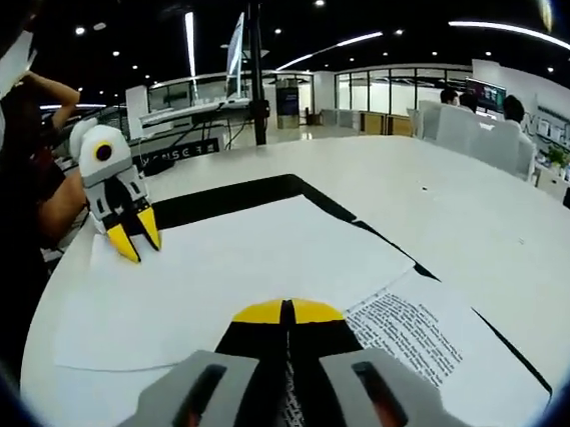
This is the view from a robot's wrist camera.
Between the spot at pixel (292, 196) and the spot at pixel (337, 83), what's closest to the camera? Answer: the spot at pixel (292, 196)
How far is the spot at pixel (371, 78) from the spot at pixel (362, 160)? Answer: 606 cm
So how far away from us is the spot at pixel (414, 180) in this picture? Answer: 34 cm
